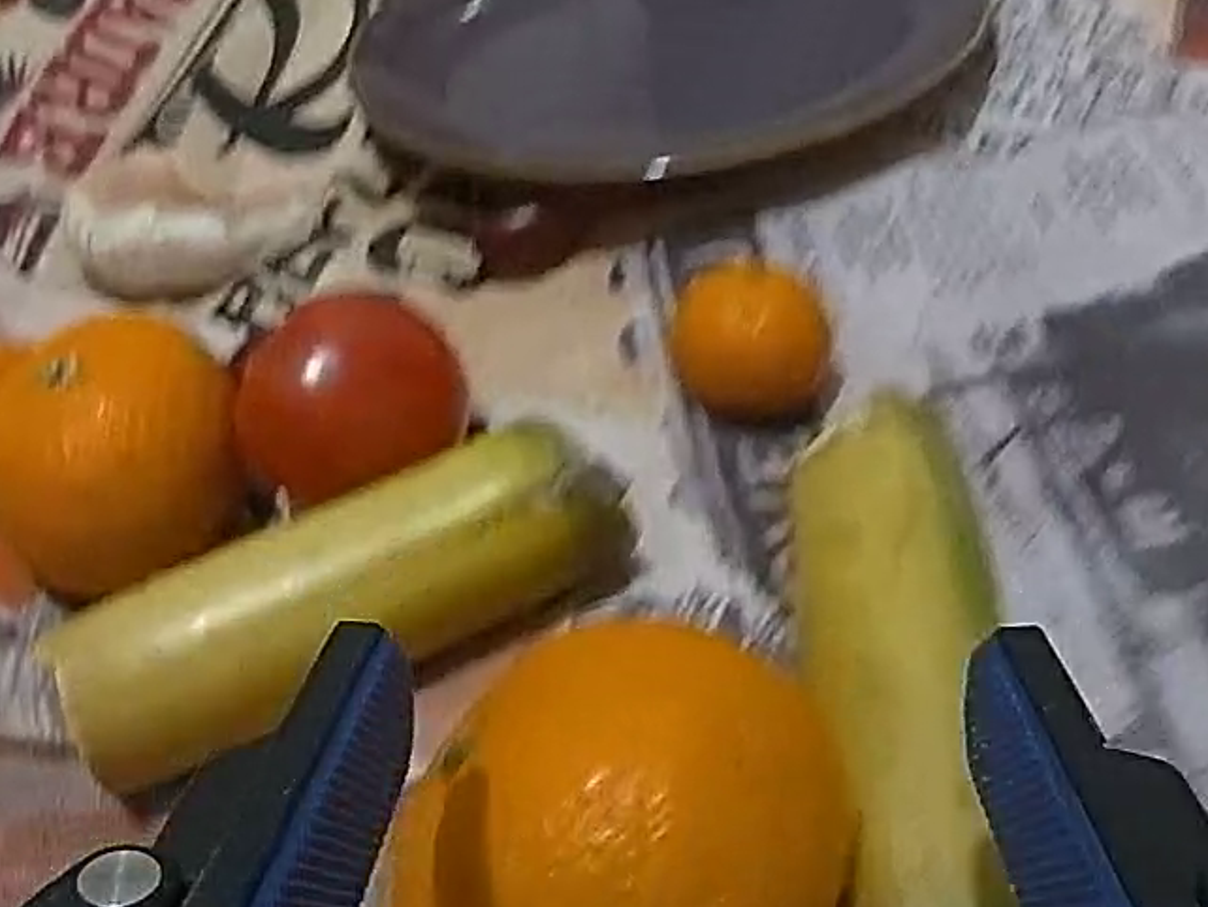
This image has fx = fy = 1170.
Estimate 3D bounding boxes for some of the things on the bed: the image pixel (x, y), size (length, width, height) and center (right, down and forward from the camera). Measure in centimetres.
orange fruit: [749, 339], [3.1, 2.3, 2.4], [3.0, -2.0, 23.6] cm

